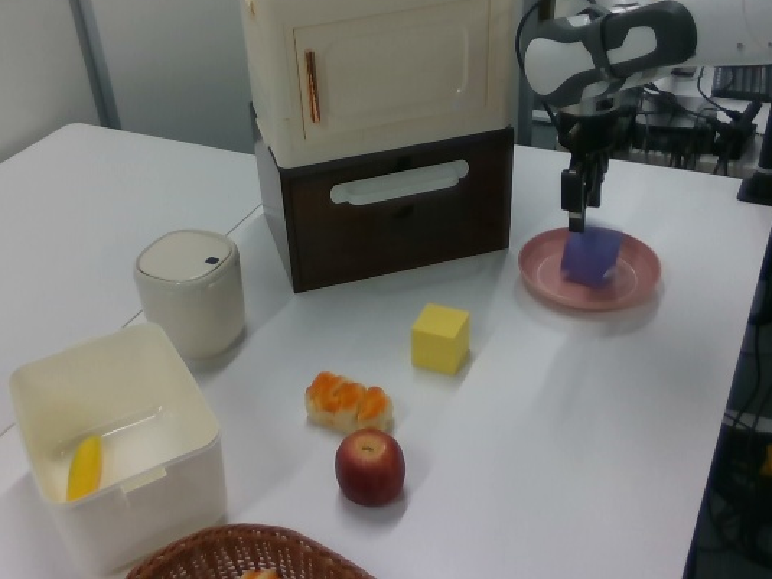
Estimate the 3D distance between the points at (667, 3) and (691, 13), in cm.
2.8
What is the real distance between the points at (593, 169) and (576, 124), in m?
0.072
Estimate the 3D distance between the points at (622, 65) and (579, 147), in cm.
27.1
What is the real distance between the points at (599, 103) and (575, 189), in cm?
11.7
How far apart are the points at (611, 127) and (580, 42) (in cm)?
24.1
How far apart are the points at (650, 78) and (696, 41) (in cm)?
20.4
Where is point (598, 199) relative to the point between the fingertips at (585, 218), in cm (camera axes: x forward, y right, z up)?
1.7, 2.4, 2.7
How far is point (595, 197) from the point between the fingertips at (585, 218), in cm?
4.1
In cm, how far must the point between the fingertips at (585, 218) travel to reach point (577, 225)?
5.1
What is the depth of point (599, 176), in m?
1.244
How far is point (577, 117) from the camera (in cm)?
116.4
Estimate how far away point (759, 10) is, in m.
0.760
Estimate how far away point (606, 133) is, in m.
1.153
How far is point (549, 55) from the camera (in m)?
0.990
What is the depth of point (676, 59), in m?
0.850
